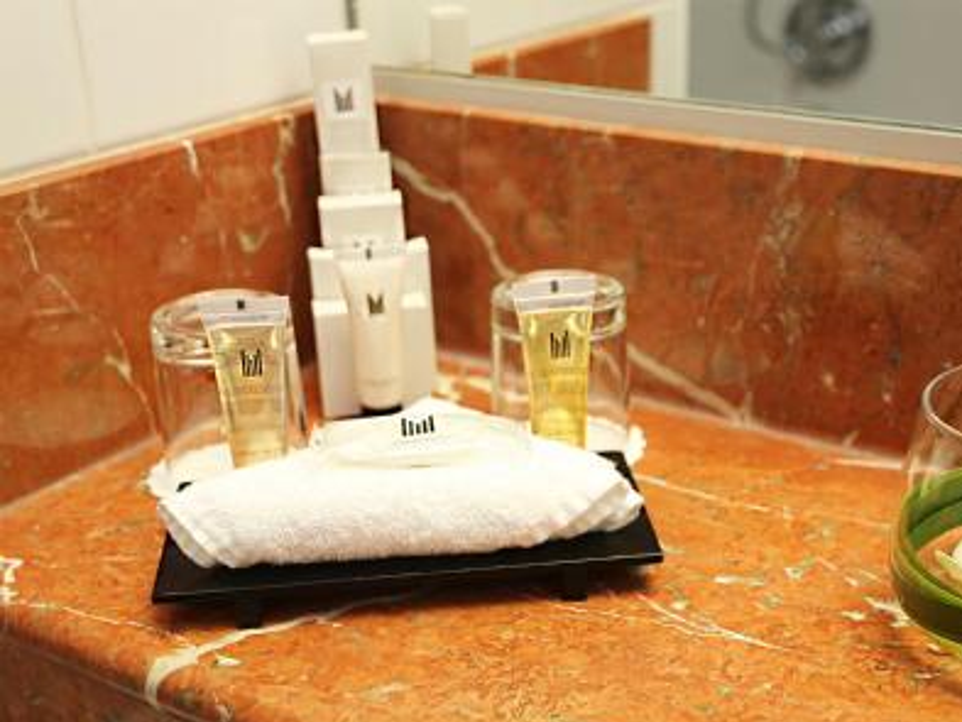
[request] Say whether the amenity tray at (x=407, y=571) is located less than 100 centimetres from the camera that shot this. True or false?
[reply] true
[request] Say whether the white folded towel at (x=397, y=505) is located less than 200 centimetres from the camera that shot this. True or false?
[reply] true
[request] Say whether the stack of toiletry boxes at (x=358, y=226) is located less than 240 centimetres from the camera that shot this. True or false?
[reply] true
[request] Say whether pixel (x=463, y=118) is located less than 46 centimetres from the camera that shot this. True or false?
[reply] false
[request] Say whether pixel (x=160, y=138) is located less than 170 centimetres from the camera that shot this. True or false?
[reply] true
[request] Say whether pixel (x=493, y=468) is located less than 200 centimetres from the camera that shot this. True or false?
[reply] true
